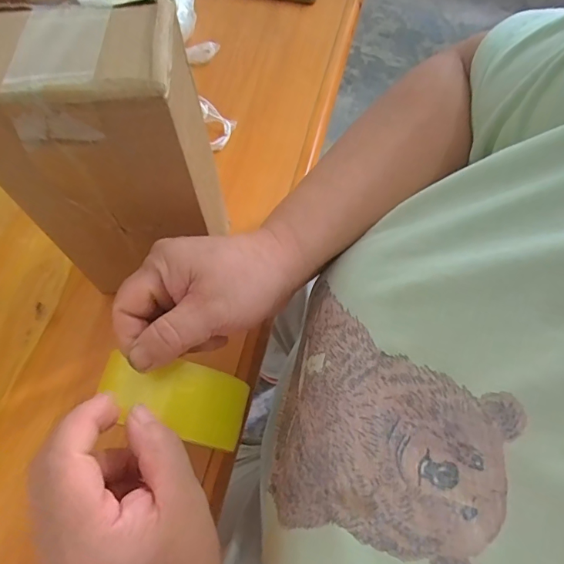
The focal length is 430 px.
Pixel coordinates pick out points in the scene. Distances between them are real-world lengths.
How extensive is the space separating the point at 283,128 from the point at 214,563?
0.384 meters

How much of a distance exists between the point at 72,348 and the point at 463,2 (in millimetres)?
1702

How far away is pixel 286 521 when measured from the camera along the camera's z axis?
0.227 meters

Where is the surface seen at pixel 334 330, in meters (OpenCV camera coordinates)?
(0.029, 0.027, 0.244)

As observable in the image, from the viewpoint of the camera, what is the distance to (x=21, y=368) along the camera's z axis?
1.144 feet

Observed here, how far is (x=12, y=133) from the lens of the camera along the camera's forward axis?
0.700ft

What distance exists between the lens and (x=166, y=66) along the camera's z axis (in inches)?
7.93

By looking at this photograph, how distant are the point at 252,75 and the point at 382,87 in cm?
106.3

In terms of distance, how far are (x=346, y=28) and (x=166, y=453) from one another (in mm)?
497

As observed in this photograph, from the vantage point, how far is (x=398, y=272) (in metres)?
0.222

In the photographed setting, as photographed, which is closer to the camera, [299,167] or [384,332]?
[384,332]

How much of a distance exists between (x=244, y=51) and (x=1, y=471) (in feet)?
1.524

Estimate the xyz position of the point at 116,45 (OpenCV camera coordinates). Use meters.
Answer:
(-0.080, -0.114, 0.210)

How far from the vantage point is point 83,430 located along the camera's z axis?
0.615ft

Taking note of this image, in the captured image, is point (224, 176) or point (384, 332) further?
point (224, 176)

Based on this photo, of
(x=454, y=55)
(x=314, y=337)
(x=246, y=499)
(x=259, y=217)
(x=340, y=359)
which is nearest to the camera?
(x=340, y=359)

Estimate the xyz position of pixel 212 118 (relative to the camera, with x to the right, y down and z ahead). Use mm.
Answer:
(-70, -165, 441)

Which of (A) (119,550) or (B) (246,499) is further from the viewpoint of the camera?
(B) (246,499)

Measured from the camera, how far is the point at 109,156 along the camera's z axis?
228mm

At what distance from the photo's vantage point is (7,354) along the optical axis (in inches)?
13.85

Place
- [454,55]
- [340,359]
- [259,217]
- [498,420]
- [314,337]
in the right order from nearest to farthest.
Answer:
[498,420], [340,359], [314,337], [454,55], [259,217]

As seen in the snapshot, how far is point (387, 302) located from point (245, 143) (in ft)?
0.931

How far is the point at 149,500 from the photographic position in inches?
7.64
